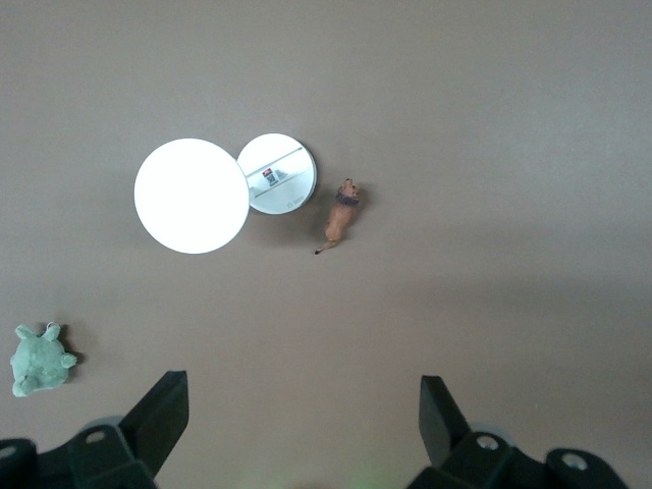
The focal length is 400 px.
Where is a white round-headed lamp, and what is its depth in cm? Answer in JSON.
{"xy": [191, 188], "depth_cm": 40.2}
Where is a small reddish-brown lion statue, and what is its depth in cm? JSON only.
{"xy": [347, 199], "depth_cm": 54.0}
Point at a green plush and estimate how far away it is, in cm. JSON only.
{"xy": [42, 364], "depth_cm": 67.3}
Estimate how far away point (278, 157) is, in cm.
58.0
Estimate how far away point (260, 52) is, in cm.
58.5
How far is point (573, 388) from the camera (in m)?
0.629
